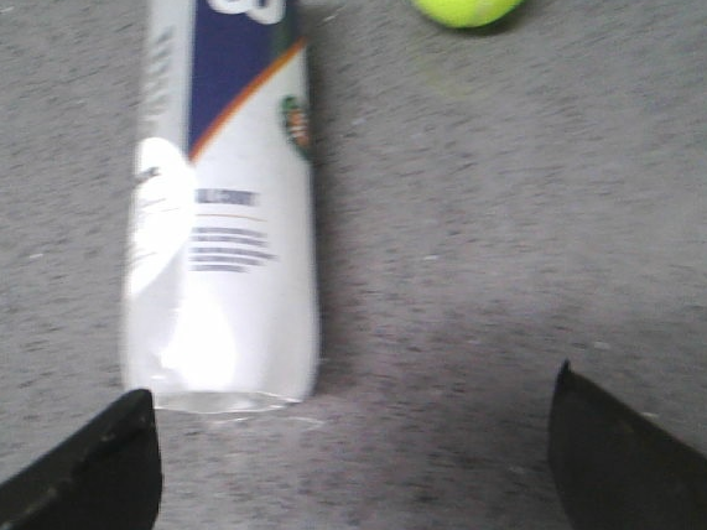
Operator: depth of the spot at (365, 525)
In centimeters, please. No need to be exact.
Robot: Around 25 cm
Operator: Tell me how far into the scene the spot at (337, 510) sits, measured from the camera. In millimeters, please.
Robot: Around 251 mm
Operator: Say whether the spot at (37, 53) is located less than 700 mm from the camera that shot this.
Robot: Yes
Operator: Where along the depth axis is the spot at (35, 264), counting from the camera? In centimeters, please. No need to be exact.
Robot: Around 30 cm
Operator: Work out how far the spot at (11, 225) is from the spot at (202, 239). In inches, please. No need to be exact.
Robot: Around 6 in
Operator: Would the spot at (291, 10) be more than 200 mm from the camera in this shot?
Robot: Yes
